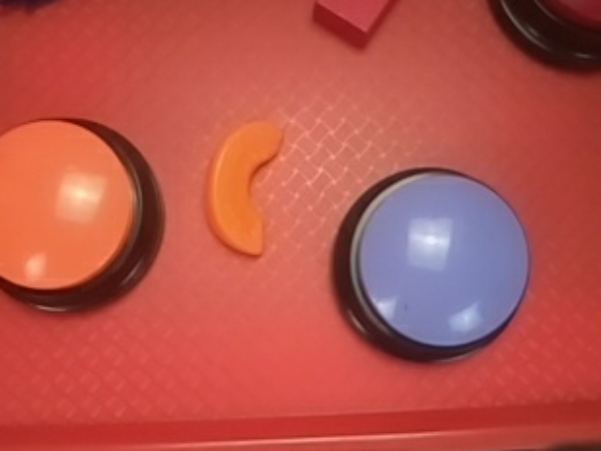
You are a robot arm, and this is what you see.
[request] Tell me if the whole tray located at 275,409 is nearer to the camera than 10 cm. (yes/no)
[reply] no
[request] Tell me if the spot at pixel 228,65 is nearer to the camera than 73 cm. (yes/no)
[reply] yes
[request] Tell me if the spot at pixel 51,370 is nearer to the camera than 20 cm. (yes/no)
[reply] no
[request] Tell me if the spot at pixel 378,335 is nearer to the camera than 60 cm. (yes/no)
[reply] yes
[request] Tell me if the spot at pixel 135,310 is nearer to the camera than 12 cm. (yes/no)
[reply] no
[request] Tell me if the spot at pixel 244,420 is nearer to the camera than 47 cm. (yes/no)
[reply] yes
